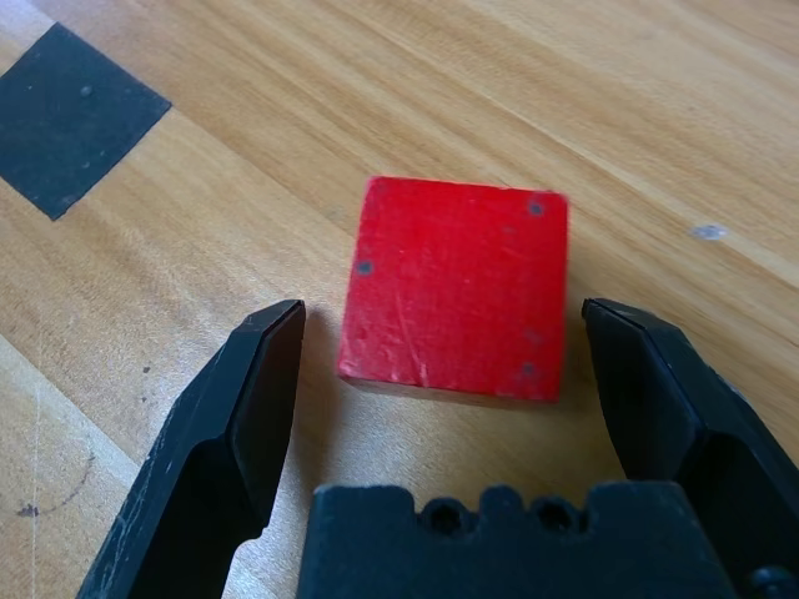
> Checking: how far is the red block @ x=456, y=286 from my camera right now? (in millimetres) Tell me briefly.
The red block @ x=456, y=286 is at a depth of 102 mm.
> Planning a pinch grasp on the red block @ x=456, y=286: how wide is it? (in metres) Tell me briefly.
The red block @ x=456, y=286 measures 0.045 m across.
